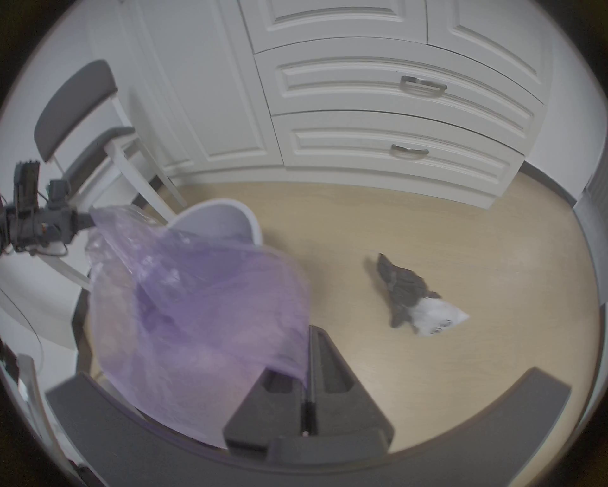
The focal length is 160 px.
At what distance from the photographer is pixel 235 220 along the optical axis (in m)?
0.26

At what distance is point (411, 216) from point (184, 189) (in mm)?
1078

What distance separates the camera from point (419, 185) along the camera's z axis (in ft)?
1.52

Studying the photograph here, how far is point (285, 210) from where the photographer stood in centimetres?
54.5

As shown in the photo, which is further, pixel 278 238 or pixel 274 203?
pixel 274 203

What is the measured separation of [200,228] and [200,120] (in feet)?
1.56

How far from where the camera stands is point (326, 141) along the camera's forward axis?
437mm

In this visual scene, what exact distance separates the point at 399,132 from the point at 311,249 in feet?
1.32

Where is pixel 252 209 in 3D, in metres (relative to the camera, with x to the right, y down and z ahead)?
(-0.184, -0.124, 0.573)

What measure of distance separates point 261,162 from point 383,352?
68.1cm

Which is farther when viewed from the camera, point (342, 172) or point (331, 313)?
point (342, 172)

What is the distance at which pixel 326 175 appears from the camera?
1.818ft

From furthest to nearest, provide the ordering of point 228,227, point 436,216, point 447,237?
point 436,216, point 447,237, point 228,227

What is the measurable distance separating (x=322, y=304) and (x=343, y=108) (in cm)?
48.9

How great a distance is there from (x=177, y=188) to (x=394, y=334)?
1195mm

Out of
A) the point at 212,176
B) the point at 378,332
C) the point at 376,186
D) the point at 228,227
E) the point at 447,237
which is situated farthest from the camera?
the point at 212,176

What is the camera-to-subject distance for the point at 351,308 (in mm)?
349

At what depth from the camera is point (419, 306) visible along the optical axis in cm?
26.3

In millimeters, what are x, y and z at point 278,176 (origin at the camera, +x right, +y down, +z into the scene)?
(-101, -264, 616)

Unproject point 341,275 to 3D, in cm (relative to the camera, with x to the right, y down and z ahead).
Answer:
(9.2, 7.9, 39.5)

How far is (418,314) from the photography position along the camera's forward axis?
0.870 ft

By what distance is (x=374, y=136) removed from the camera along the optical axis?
0.38 meters

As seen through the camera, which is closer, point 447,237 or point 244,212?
point 244,212
